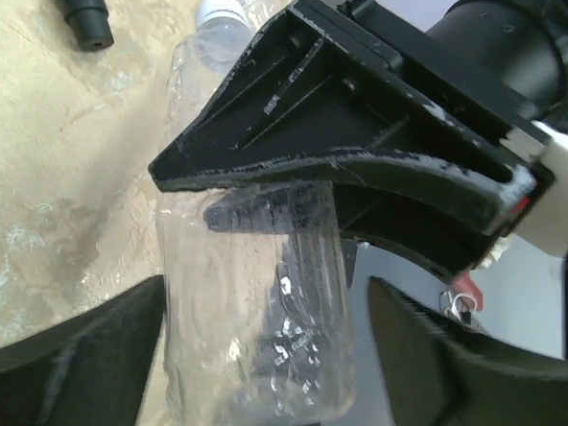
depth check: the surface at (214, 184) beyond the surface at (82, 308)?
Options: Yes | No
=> No
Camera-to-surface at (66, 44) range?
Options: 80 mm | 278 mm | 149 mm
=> 278 mm
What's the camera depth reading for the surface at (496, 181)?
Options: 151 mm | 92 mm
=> 92 mm
